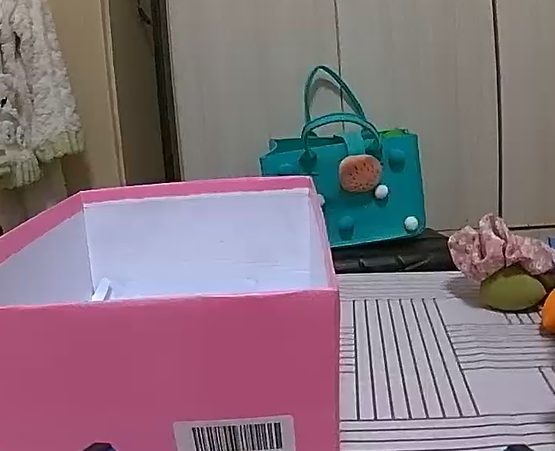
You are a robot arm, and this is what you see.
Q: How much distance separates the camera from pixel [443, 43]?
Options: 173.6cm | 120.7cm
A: 120.7cm
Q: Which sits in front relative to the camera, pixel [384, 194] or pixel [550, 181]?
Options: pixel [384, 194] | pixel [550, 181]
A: pixel [384, 194]
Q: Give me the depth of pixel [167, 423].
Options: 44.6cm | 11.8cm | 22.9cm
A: 22.9cm
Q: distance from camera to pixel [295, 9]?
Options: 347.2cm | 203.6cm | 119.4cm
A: 119.4cm
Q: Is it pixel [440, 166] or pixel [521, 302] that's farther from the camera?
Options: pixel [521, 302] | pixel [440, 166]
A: pixel [440, 166]
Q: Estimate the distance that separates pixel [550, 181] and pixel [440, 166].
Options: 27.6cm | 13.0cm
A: 27.6cm
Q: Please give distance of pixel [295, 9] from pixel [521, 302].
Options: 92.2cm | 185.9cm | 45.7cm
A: 92.2cm
